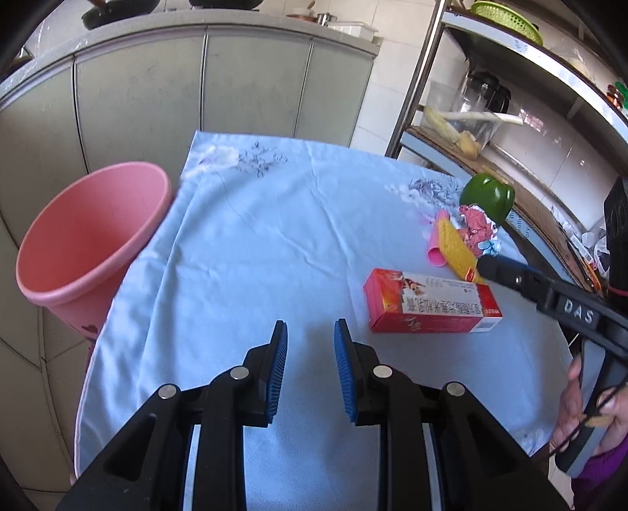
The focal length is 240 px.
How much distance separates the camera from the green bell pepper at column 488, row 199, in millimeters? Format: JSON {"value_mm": 288}
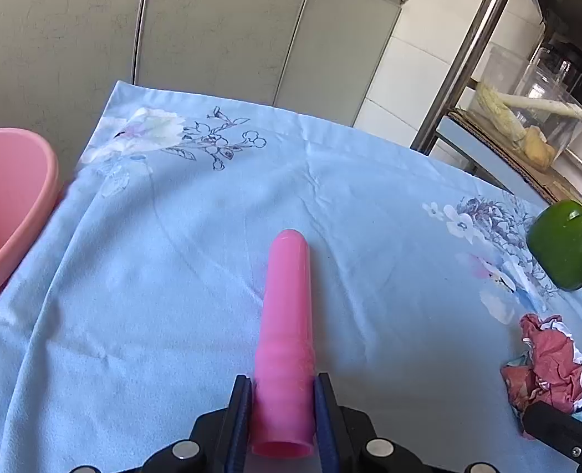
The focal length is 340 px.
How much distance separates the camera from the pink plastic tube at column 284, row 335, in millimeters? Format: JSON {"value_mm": 125}
